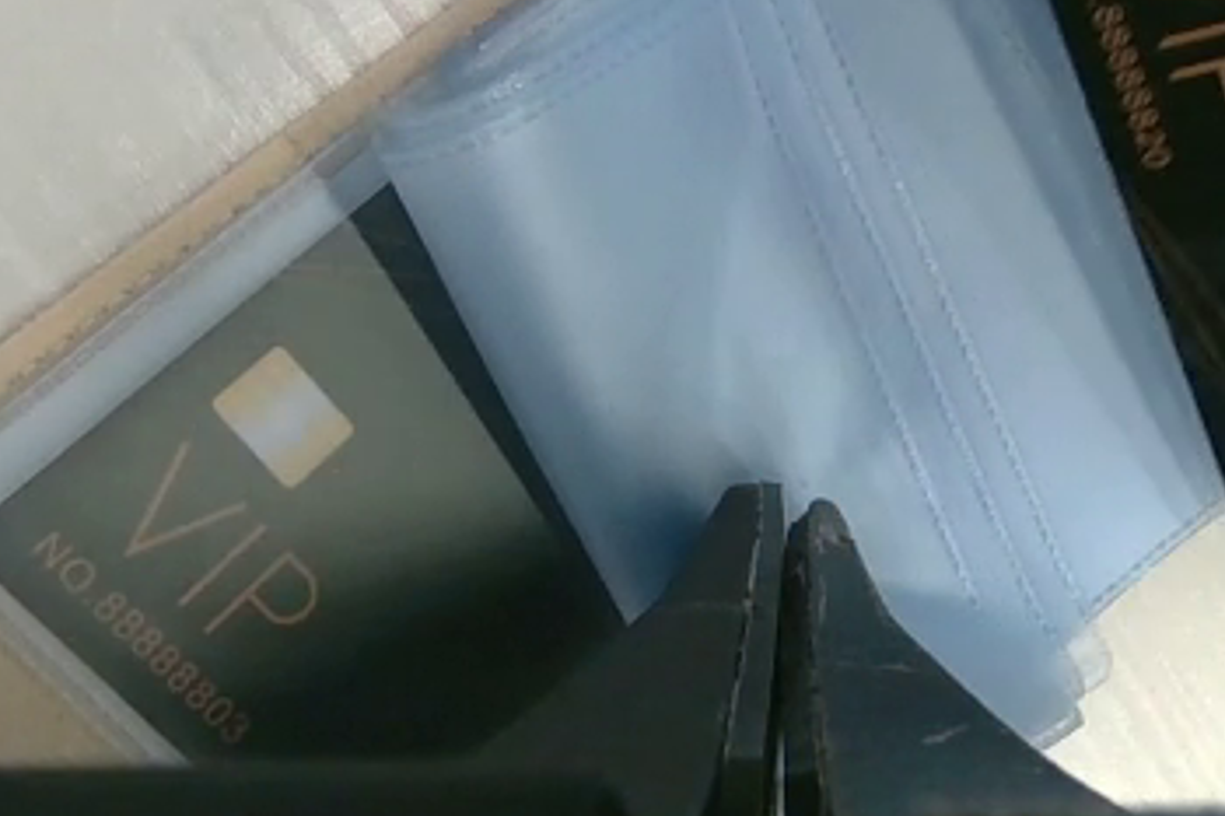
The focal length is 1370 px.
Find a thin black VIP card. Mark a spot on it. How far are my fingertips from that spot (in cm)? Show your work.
Where the fingertips would meet: at (775, 536), depth ≈ 14.9 cm
Thin black VIP card: at (309, 548), depth ≈ 12.7 cm
Forward = object depth - fingertip depth = 12.7 - 14.9 = -2.2 cm
Right of the fingertips ≈ -4.4 cm
Down from the fingertips ≈ -0.2 cm
Distance = √(forward² + right² + down²) = √((-2.2)² + (-4.4)² + (-0.2)²) = 4.9 cm
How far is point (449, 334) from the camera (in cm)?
13.3
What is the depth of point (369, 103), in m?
0.13
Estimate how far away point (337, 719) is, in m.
0.13
